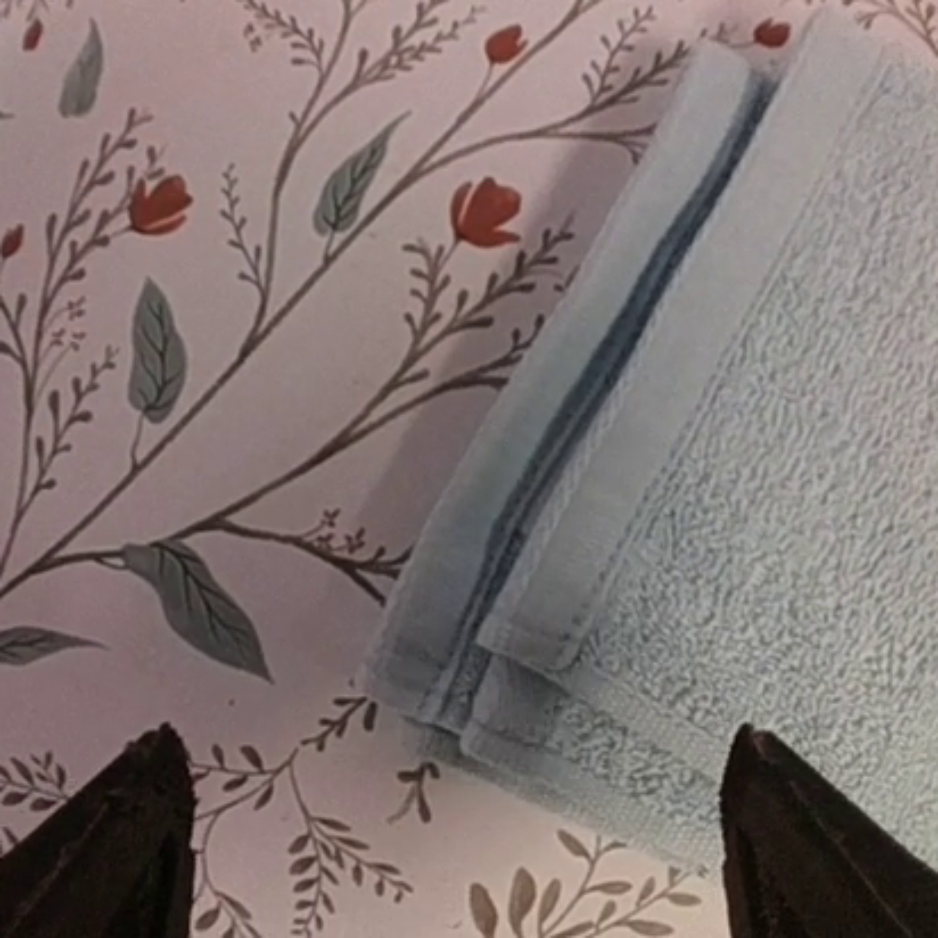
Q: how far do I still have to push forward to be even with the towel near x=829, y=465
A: 4.9 cm
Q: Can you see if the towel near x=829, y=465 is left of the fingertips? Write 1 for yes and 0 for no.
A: 0
